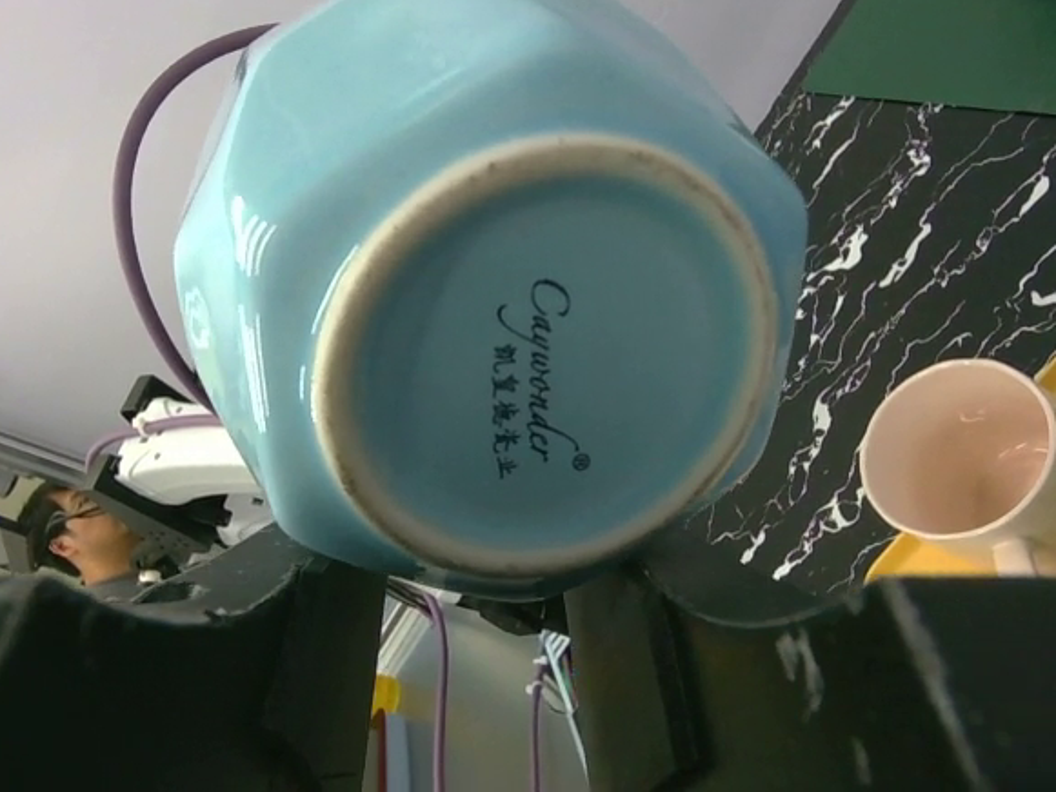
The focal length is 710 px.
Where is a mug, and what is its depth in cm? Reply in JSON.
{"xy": [956, 445], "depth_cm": 36.5}
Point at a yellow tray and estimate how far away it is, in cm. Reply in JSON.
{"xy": [907, 556], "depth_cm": 40.4}
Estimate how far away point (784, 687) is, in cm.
4.0
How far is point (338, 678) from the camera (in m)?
0.083
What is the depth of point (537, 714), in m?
0.626
